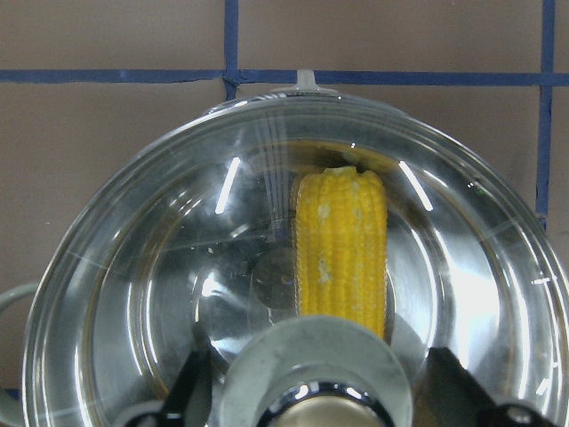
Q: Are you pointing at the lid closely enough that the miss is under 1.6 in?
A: no
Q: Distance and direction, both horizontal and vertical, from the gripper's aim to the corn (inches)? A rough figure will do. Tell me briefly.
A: Approximately 1 in right and 2 in up.
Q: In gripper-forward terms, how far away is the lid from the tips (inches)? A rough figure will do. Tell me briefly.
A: 4 in from the fingertips.
